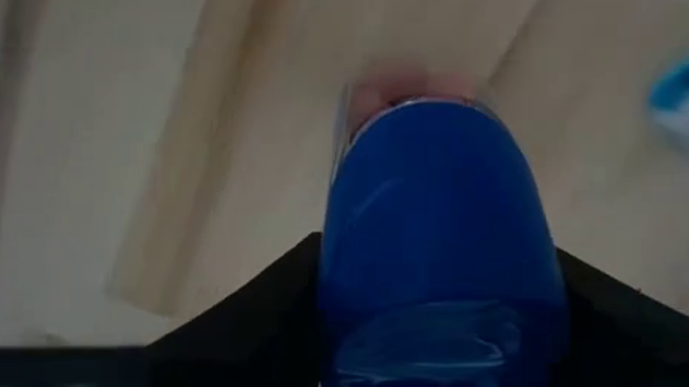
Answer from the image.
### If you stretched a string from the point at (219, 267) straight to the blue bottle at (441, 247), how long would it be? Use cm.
14.4 centimeters

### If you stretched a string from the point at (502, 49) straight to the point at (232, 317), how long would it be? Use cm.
13.1 centimeters

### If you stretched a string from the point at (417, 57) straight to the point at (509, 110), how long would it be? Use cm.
3.9 centimeters

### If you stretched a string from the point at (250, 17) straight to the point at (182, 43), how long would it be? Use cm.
2.4 centimeters

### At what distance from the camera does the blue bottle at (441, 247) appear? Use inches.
2.9 inches

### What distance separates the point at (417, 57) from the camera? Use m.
0.160 meters

